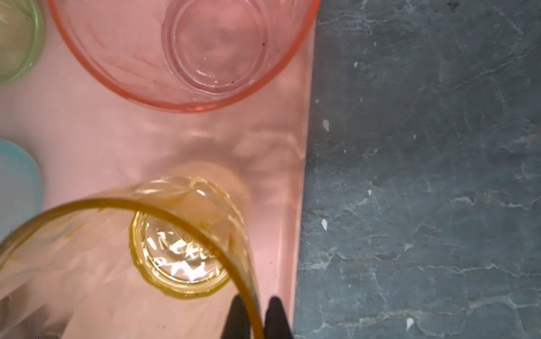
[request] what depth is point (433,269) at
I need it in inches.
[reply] 8.0 inches
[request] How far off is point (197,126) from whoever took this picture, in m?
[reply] 0.180 meters
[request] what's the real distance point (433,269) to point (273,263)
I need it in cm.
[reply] 10.0 centimeters
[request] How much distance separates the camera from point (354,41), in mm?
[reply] 181 millimeters
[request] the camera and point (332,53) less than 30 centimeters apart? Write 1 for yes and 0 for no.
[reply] 1
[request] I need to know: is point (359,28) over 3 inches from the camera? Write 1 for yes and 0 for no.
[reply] 1
